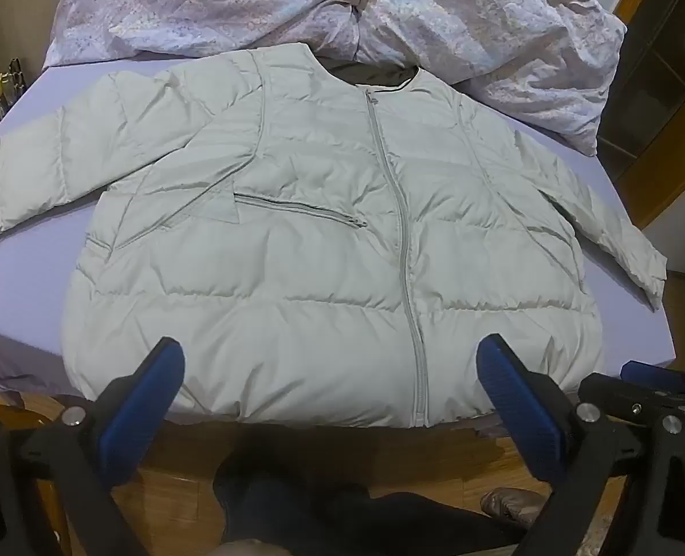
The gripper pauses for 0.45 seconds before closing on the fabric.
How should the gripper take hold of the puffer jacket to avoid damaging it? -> Pinch the fabric gently and lift it slowly, without snagging the zips.
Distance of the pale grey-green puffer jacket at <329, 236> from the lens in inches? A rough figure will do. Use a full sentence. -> As far as I can tell, the pale grey-green puffer jacket at <329, 236> is 12 in from the camera.
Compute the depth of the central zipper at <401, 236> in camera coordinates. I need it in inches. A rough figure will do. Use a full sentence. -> Along the camera's viewing axis, the central zipper at <401, 236> is 13 in out.
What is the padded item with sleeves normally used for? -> It is worn over the upper body to keep a person warm.
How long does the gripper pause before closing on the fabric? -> It pauses for 0.45 seconds.
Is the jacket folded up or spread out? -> The jacket is spread out flat with its sleeves out to the sides.
